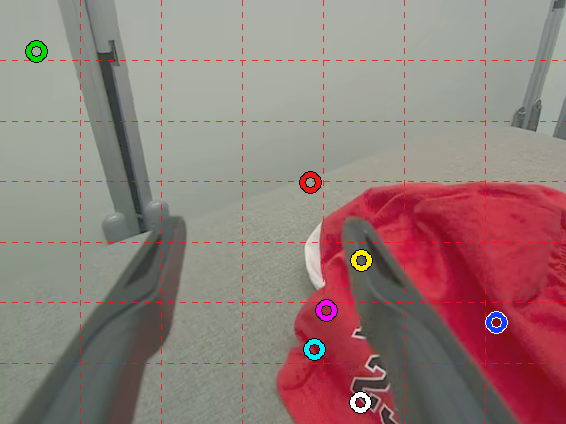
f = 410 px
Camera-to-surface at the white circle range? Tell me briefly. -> Looks like 0.221 meters.
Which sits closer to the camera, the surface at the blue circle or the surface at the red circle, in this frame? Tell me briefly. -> It's the surface at the blue circle.
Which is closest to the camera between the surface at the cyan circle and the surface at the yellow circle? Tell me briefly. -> The surface at the yellow circle, it seems.
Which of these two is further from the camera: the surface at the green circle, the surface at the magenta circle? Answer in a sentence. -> The farther one is the surface at the green circle.
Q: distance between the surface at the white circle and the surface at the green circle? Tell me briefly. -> 0.545 meters
